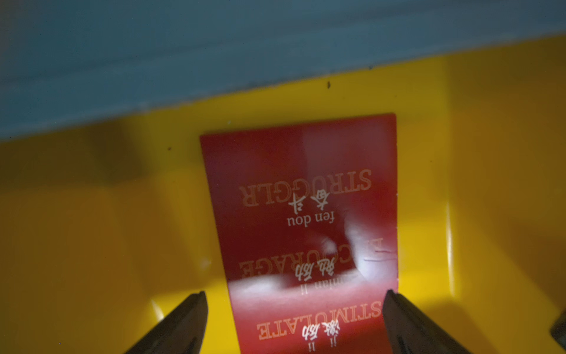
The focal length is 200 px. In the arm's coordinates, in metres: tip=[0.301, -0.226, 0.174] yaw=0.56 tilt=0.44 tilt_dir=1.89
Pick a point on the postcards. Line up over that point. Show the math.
Postcards: at (300, 191)
Going straight down, the gripper lands at: (286, 282)
Error right in the image ≈ 0.007 m
Error up in the image ≈ 0.047 m
Image right, in the arm's axes = (cos(yaw), sin(yaw)) = (cos(0.56), sin(0.56)) = (0.847, 0.531)
Image up, in the arm's axes = (-sin(yaw), cos(yaw)) = (-0.531, 0.847)
Move = error right * image right + error up * image up = 0.007 * (0.847, 0.531) + 0.047 * (-0.531, 0.847) = (-0.019, 0.044) m
New position = tip + move = (0.301, -0.226) + (-0.019, 0.044) = (0.282, -0.182) m
Distance to move = sqrt((-0.019)^2 + 0.044^2) = 0.048 m
Lined up already (within 0.02 m)? 0.048 >= 0.02, so no
